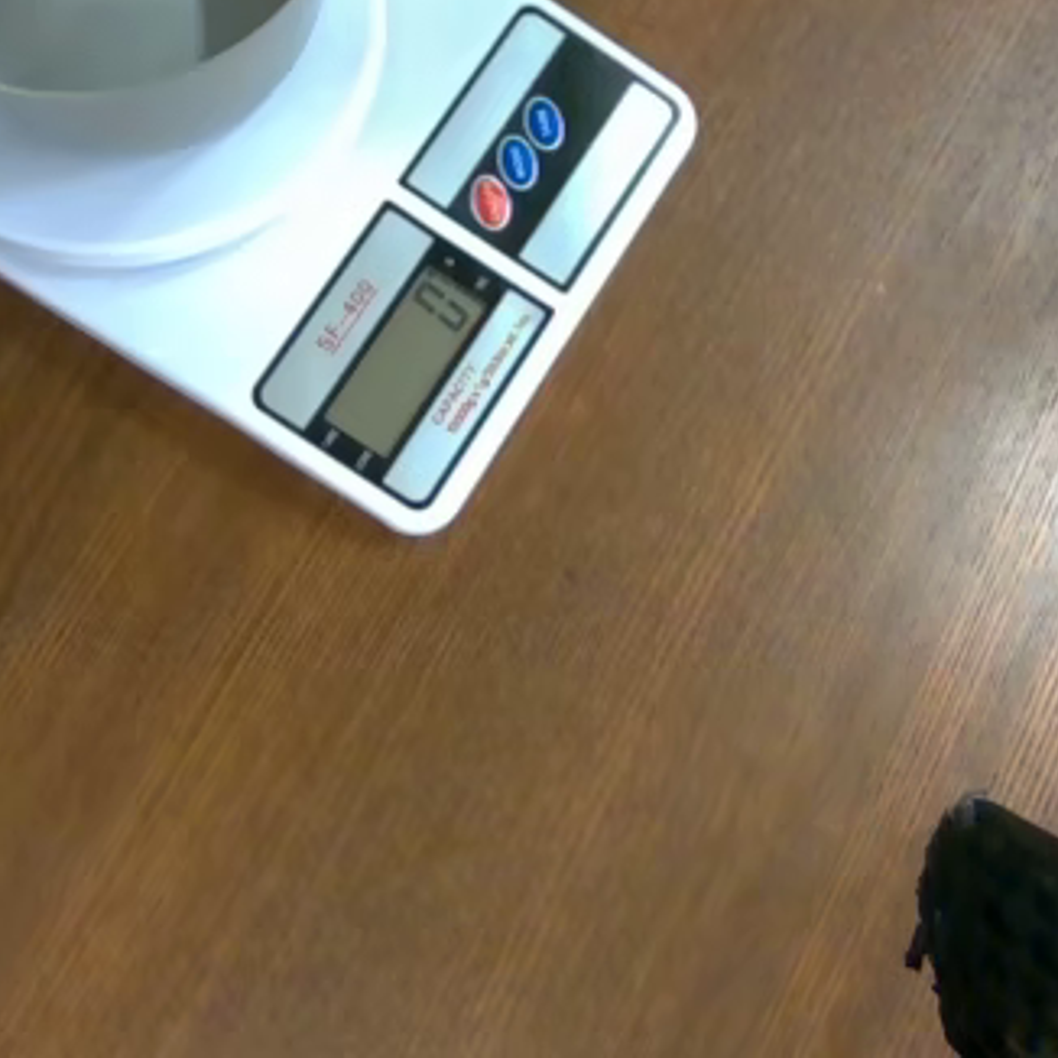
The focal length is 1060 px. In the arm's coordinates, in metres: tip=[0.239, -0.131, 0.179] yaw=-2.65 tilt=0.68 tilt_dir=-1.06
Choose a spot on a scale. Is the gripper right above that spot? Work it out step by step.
Scale: at (342, 264)
Going straight down, the gripper lands at: (454, 759)
Error right in the picture ≈ -0.032 m
Error up in the picture ≈ 0.132 m
Picture right, in the arm's axes = (cos(yaw), sin(yaw)) = (cos(-2.65), sin(-2.65)) = (-0.882, -0.472)
Picture up, in the arm's axes = (-sin(yaw), cos(yaw)) = (0.472, -0.882)
Move = error right * picture right + error up * picture up = -0.032 * (-0.882, -0.472) + 0.132 * (0.472, -0.882) = (0.091, -0.101) m
Target = tip + move = (0.239, -0.131) + (0.091, -0.101) = (0.330, -0.232) m
Length of the move = sqrt(0.091^2 + (-0.101)^2) = 0.136 m
Lined up (within 0.02 m)? 0.136 >= 0.02, so no
